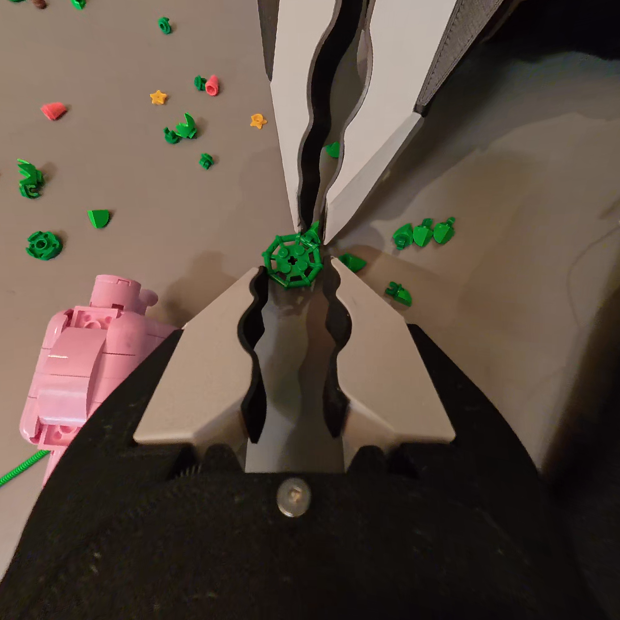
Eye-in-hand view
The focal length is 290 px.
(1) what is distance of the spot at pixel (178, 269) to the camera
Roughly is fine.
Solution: 0.16 m
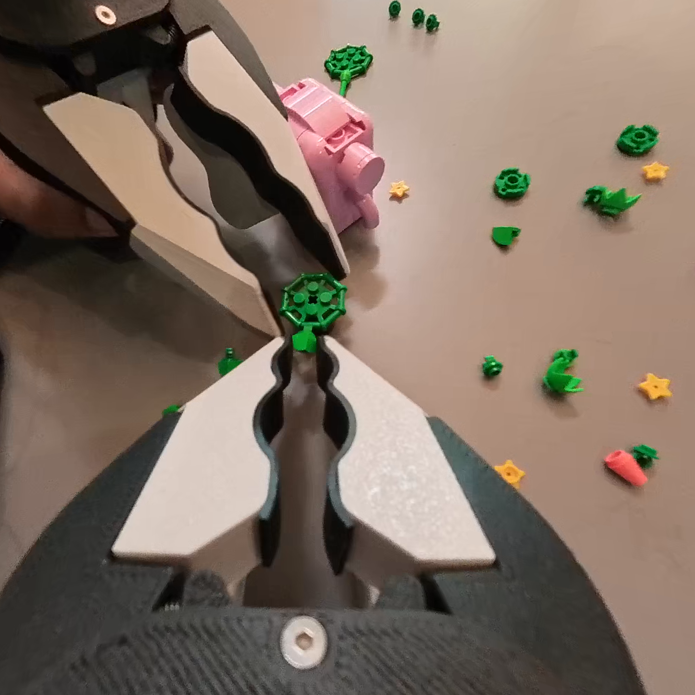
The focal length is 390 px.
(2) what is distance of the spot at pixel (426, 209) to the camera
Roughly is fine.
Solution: 0.21 m
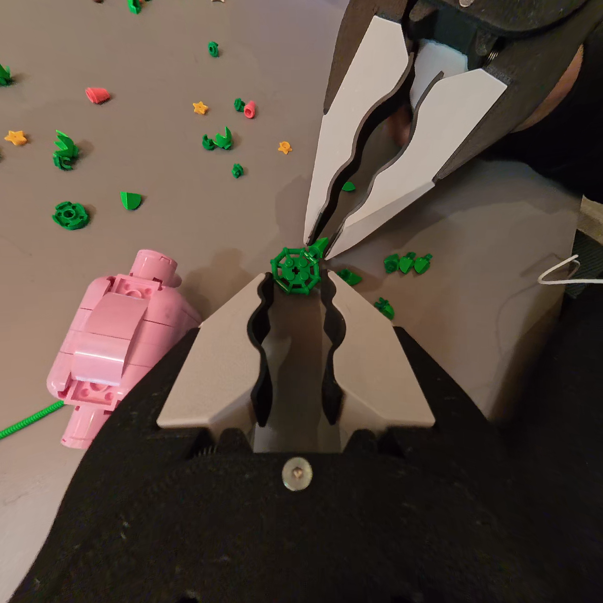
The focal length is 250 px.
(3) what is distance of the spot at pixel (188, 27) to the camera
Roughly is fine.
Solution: 0.20 m
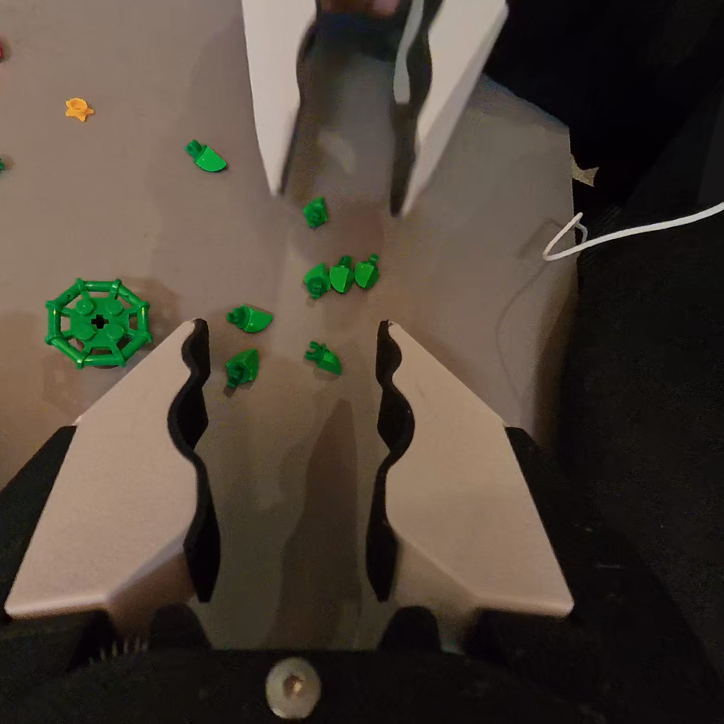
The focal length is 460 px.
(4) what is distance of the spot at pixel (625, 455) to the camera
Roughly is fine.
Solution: 0.17 m
